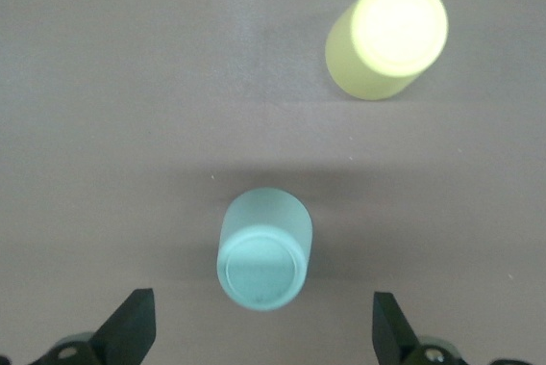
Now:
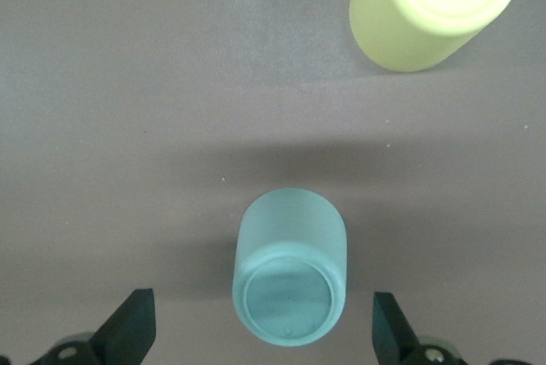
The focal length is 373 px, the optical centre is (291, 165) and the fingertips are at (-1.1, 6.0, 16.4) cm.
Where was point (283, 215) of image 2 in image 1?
[260, 206]
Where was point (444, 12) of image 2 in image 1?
[391, 60]
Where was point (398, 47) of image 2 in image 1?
[360, 81]
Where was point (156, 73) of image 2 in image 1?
[163, 85]
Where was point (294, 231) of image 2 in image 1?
[268, 219]
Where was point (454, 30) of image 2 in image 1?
[399, 73]
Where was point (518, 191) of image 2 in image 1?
[454, 203]
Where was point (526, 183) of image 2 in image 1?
[460, 197]
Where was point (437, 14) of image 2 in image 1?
[386, 61]
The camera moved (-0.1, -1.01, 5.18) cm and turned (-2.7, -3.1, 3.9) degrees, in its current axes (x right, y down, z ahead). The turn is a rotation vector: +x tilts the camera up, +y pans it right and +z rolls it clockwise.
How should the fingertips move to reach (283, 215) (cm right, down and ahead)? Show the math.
Same point in image 1: (260, 206)
Lens distortion: small
With the camera's turn undone = (260, 206) rotated by (2.7, 3.1, -3.9) degrees = (283, 190)
Disparity in y = 190 - 215 = -25 px
Pixels from centre = 190 - 165 = 25 px
Depth = (focal length * move down - pixels from centre * move ahead) / disparity = (373 * (-1.01) - 25 * 5.18) / (-25) = (-376.73 - 129.5) / (-25) = -506.23 / (-25) = 20.2 cm
Right of the camera = (x - centre x) * depth / focal length = (283 - 291) * 20.2 / 373 = -0.4 cm
Down from the camera = (y - centre y) * depth / focal length = (215 - 165) * 20.2 / 373 = 2.7 cm
Offset = (right, down, depth) - fingertips = (-0.4, 2.7, 20.2) - (-1.1, 6.0, 16.4) = (0.7, -3.3, 3.8) cm
Between the fingers? no
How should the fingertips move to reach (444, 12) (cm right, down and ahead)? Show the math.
Same point in image 1: (391, 60)
Lens distortion: small
With the camera's turn undone = (391, 60) rotated by (2.7, 3.1, -3.9) degrees = (406, 31)
Disparity in x = 406 - 444 = -38 px
Pixels from centre = 406 - 291 = 115 px
Depth = (focal length * move right - pixels from centre * move ahead) / disparity = (373 * (-0.1) - 115 * 5.18) / (-38) = (-37.3 - 595.7) / (-38) = -633 / (-38) = 16.7 cm
Right of the camera = (x - centre x) * depth / focal length = (444 - 291) * 16.7 / 373 = 6.9 cm
Down from the camera = (y - centre y) * depth / focal length = (12 - 165) * 16.7 / 373 = -6.9 cm
Offset = (right, down, depth) - fingertips = (6.9, -6.9, 16.7) - (-1.1, 6.0, 16.4) = (8.0, -12.9, 0.3) cm
Between the fingers? no
